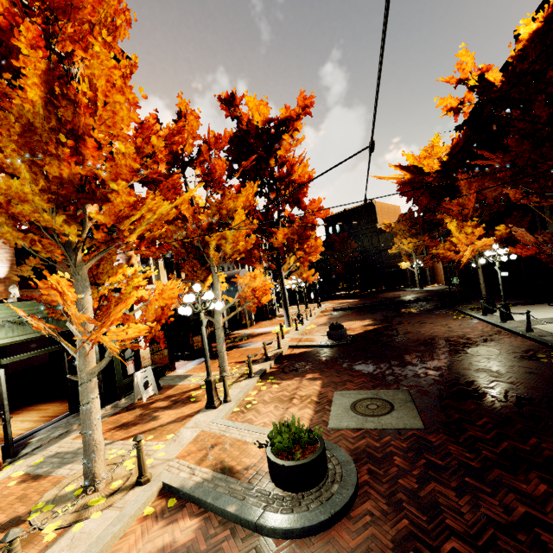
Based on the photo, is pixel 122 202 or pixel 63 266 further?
pixel 63 266

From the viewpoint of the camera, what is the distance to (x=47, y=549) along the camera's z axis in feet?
13.3

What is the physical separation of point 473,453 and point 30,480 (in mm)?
8893

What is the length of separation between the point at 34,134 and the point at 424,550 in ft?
26.5

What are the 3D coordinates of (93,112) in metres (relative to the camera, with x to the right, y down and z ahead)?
(-3.03, -2.72, 4.59)

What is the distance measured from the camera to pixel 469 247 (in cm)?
1514

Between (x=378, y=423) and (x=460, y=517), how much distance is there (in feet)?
8.28

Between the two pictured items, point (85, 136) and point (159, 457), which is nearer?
point (85, 136)

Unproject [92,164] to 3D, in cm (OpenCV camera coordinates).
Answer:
(-313, -191, 471)

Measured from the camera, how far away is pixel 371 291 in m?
43.7

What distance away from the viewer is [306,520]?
3893 mm

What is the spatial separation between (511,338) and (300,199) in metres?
12.5

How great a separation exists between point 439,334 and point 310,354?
6131 mm

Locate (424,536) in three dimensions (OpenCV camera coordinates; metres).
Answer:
(1.92, 3.37, 3.58)

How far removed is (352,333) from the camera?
16.0m

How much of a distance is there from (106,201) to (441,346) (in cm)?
1234

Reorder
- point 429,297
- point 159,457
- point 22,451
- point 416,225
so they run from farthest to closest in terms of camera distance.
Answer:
point 416,225 → point 429,297 → point 22,451 → point 159,457

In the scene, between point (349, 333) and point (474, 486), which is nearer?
point (474, 486)

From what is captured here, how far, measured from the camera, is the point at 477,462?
4.71m

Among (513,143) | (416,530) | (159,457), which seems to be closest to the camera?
(416,530)

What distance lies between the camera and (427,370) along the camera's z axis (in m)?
9.00

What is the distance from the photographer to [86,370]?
5.32 m

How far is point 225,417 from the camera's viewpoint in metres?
7.65
